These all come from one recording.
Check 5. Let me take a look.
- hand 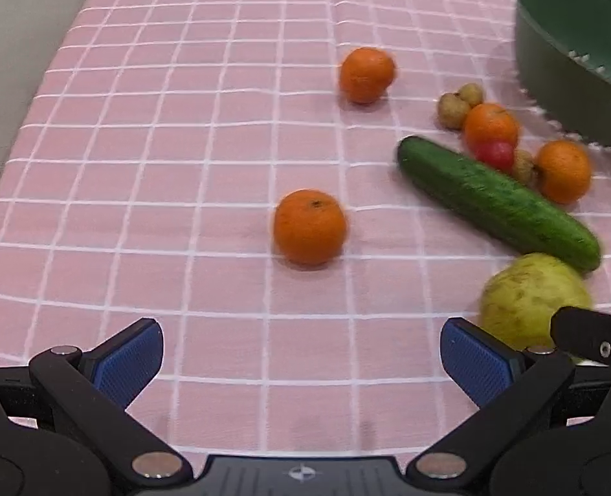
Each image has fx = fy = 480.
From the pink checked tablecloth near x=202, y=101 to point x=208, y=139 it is 4.4 centimetres.
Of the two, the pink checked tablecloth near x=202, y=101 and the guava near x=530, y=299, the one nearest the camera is the guava.
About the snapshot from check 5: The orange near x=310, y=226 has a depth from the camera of 27.1 centimetres.
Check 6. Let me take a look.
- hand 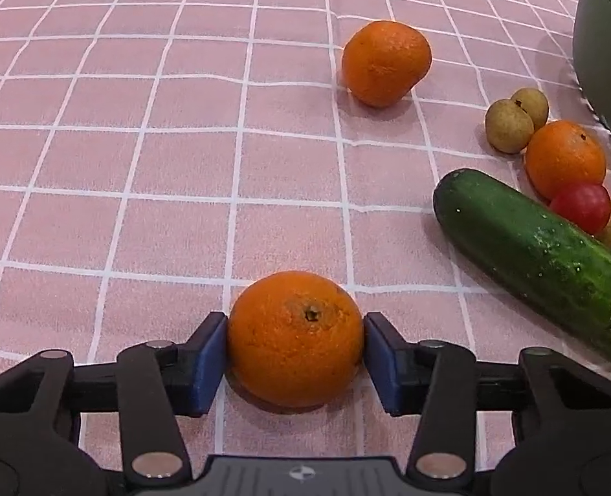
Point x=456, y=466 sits 6.3 centimetres from the camera.
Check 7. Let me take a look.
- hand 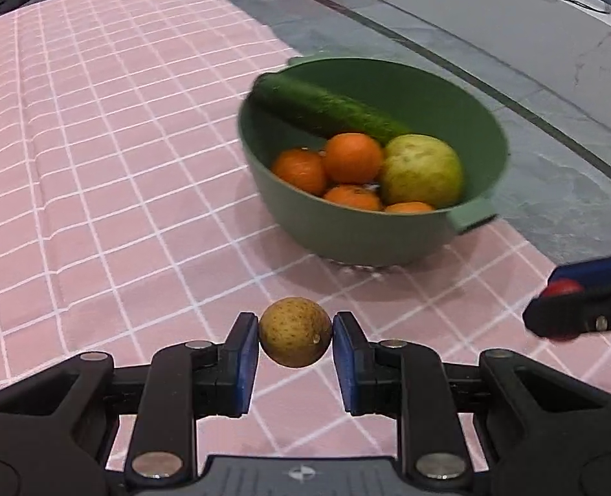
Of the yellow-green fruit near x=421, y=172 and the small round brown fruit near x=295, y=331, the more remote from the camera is the yellow-green fruit.
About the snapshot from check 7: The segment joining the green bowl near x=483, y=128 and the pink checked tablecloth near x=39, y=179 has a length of 38.9 centimetres.
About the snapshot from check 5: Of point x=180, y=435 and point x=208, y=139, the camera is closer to point x=180, y=435.
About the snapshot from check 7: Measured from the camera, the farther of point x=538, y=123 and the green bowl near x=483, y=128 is point x=538, y=123.
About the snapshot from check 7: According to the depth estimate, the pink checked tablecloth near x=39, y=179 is 39.5 centimetres from the camera.
